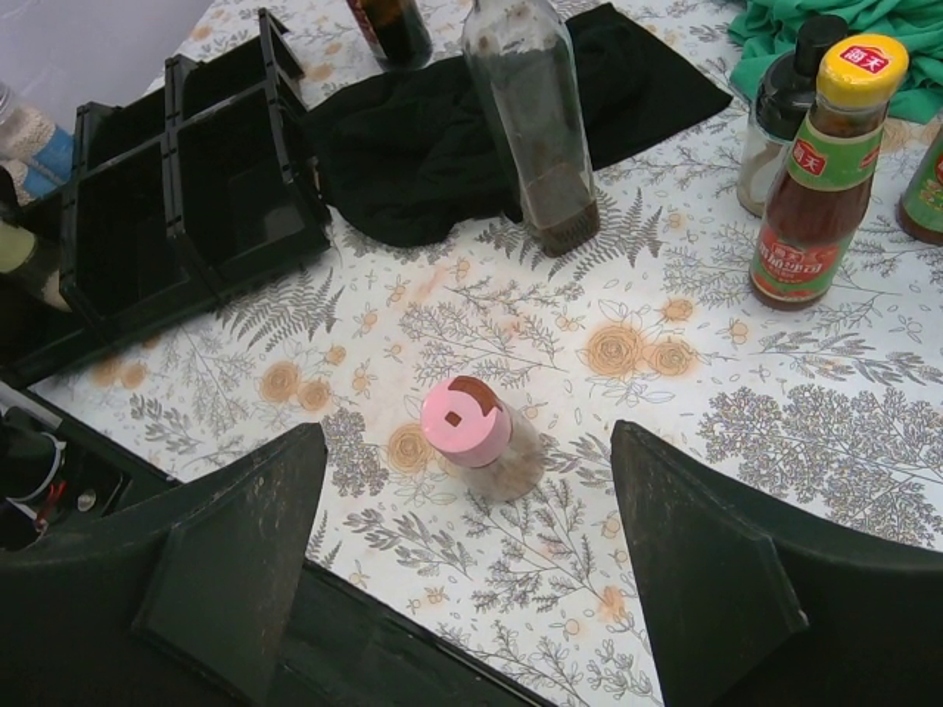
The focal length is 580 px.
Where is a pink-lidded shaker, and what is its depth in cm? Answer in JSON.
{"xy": [476, 430], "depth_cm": 32.4}
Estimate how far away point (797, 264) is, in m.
0.353
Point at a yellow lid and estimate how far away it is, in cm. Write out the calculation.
Pixel: (862, 69)
Edge pixels: (862, 34), (862, 106)
Size in the image = 106 - 34 = 72 px
True size ~ 3.3 cm
Depth = focal length * true size / size in the image = 580 * 3.3 / 72 = 26.6 cm
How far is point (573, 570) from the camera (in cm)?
38.0
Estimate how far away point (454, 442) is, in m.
0.325
